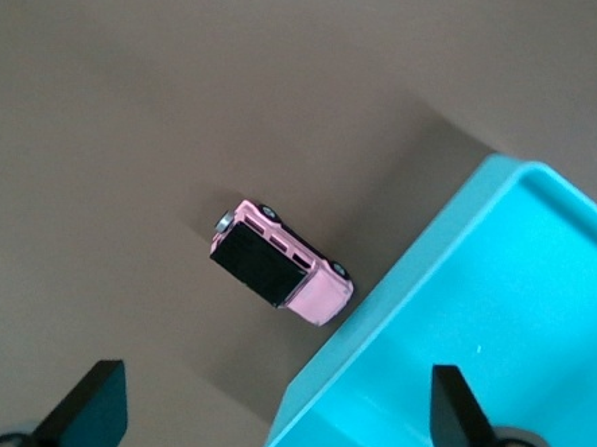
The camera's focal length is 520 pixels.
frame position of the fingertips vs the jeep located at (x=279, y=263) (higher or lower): lower
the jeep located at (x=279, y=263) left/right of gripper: left
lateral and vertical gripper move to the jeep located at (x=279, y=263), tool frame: left 0.7 in, down 1.3 in
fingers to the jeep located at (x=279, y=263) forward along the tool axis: 10.2 in
